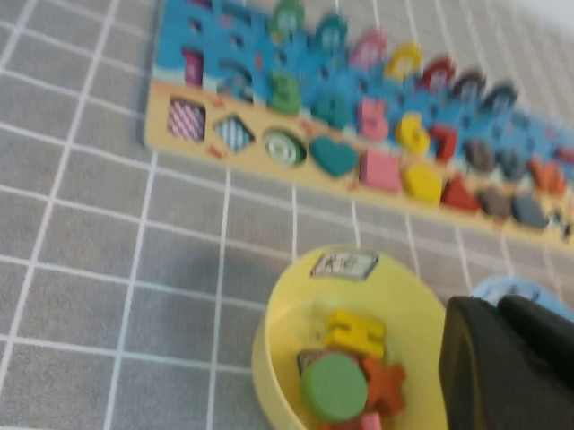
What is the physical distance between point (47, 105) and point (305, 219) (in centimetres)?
16.7

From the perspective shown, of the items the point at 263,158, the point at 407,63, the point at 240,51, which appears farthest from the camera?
the point at 407,63

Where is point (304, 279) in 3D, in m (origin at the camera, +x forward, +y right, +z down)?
(0.303, 0.009, 0.033)

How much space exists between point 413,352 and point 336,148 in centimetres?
15.3

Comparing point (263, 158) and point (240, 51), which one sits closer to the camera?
point (263, 158)

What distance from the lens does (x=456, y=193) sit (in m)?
0.432

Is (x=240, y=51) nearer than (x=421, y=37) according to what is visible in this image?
Yes

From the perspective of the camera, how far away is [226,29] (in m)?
0.415

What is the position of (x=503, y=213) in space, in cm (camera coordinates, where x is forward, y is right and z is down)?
(45.3, 17.7, -0.6)

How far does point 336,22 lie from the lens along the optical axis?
1.462 ft

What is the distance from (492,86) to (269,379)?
0.442 metres

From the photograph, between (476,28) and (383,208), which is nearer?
(383,208)

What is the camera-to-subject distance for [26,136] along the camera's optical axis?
0.297 meters

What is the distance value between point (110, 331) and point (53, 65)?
0.170 m

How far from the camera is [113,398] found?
0.821 feet

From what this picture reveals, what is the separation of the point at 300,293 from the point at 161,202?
0.095 meters

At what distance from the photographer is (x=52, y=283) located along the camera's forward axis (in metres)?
0.263

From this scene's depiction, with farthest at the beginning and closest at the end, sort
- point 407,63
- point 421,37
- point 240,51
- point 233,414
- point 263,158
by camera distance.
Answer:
point 421,37 > point 407,63 > point 240,51 > point 263,158 > point 233,414

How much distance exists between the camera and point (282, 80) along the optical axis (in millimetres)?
404

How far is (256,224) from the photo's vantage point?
13.22 inches

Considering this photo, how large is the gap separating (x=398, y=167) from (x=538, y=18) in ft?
1.489

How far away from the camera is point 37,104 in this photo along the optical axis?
0.311m

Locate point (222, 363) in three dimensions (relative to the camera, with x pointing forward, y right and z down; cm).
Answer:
(28.1, -3.4, 7.3)
